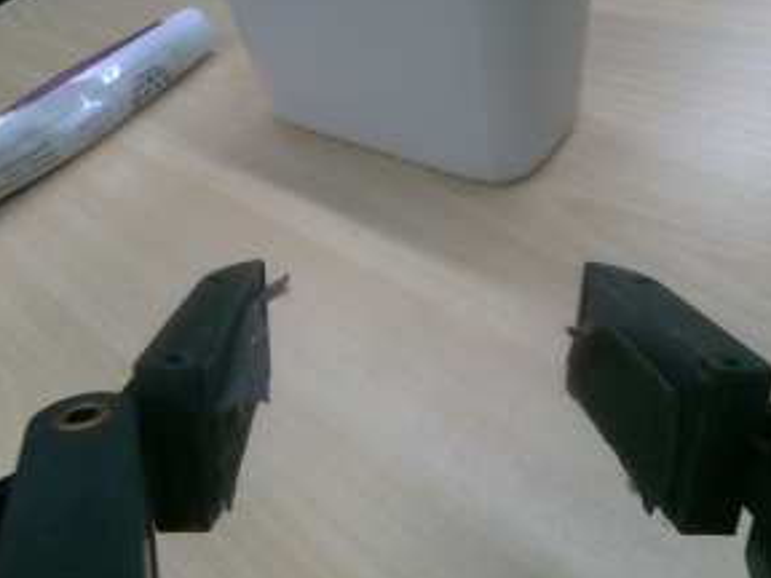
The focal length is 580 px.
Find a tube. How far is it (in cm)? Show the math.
Pixel: (84, 103)
Edges: (24, 97), (65, 159)
Apparent span = √((65 − 24)² + (159 − 97)²) = 74 px
True span ≈ 3.6 cm
Depth = focal length × true span / apparent span = 580 × 3.6 / 74 = 28.2 cm
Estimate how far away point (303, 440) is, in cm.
17.8
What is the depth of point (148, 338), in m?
0.22
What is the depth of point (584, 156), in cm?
23.3
